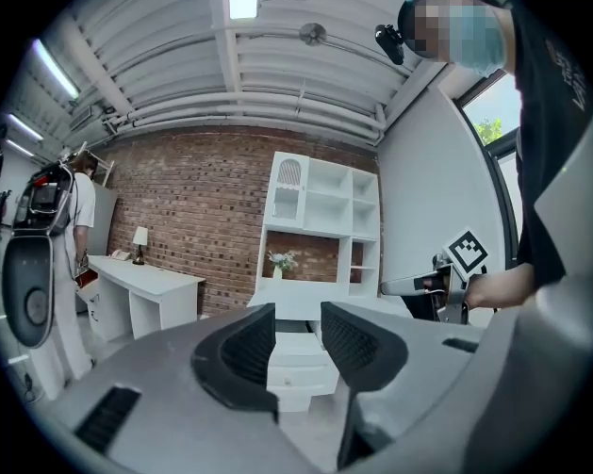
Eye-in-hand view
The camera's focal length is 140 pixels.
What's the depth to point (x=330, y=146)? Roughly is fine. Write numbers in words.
One hundred fifty-eight centimetres
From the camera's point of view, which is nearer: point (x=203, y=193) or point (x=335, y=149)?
Point (x=203, y=193)
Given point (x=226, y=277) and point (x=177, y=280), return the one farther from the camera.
Point (x=226, y=277)
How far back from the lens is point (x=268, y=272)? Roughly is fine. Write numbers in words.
One hundred thirty centimetres
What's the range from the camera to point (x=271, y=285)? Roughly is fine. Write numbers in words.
One hundred twenty centimetres
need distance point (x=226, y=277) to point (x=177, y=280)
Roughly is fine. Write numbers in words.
Forty-three centimetres
